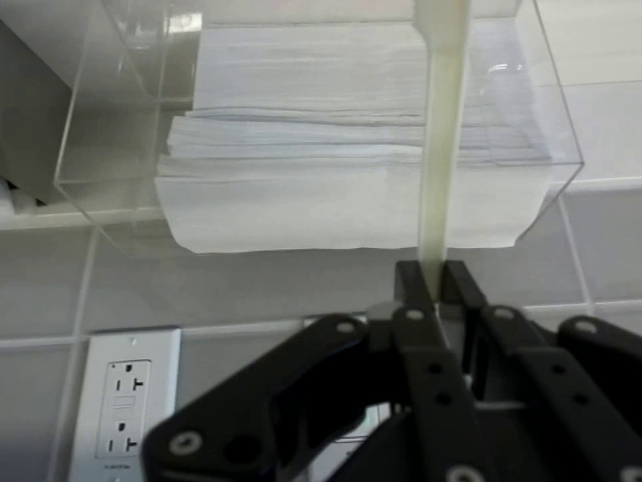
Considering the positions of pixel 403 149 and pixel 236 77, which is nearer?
pixel 403 149

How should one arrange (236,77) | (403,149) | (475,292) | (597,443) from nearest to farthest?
(597,443) < (475,292) < (403,149) < (236,77)

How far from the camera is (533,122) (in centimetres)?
31.6

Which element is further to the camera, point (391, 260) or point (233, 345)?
point (391, 260)

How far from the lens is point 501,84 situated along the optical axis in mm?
337

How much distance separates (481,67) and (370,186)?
0.132m

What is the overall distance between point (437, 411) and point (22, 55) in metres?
0.427

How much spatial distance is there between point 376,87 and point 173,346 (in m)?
0.246

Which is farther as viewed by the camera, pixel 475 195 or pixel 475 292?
pixel 475 195

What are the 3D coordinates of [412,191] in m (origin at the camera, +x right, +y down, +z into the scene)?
(0.056, -0.031, 0.298)

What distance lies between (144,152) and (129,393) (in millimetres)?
208

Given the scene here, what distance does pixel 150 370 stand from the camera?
1.231ft

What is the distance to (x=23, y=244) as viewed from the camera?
438 millimetres

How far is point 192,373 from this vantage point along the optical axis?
1.237 feet

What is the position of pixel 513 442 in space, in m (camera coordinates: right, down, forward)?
(0.034, 0.035, 0.085)

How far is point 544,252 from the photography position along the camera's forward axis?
0.396m

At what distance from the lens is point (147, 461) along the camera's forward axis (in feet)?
0.261

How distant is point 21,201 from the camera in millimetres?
380

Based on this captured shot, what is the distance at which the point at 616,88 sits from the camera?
0.442 m

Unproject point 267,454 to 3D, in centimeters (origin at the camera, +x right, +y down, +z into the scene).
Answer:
(-0.9, 3.7, 8.6)

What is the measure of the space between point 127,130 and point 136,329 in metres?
0.182

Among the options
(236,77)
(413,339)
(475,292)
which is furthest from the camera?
(236,77)

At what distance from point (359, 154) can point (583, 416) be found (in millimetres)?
227
